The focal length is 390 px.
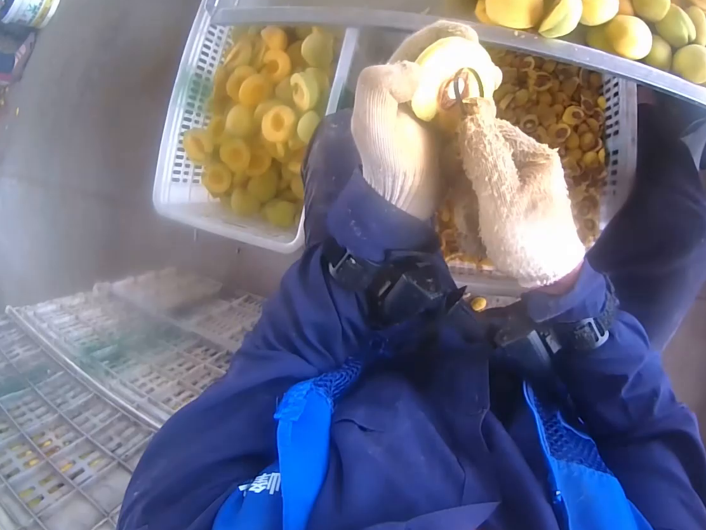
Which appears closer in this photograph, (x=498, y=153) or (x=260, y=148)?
(x=498, y=153)

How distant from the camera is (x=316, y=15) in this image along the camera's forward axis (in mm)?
416

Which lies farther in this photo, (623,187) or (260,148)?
(260,148)

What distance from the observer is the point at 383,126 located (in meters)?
0.238

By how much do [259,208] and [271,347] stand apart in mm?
508

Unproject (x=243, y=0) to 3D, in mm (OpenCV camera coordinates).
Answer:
(-182, -390, 480)

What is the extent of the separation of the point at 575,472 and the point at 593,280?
0.144 meters

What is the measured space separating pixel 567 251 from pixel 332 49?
0.595 meters

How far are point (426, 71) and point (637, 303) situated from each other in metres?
0.381

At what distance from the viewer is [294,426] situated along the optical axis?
0.242 metres

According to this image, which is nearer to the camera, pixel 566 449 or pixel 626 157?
pixel 566 449

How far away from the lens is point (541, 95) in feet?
1.953

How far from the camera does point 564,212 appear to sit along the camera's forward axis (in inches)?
9.79

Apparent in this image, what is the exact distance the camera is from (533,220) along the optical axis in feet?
0.764

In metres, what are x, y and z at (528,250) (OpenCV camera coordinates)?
(0.116, -0.008, 0.242)

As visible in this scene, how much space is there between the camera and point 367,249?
0.298m

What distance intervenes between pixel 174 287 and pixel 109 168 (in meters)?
0.622

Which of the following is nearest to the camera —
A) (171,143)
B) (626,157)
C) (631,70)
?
(631,70)

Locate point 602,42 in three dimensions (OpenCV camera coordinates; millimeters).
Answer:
(296, -264, 343)

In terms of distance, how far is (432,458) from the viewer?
0.242 metres

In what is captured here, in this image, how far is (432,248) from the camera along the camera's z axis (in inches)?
12.63

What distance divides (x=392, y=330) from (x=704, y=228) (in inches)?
16.58

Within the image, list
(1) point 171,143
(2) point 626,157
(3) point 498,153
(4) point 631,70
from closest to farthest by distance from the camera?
(3) point 498,153
(4) point 631,70
(2) point 626,157
(1) point 171,143
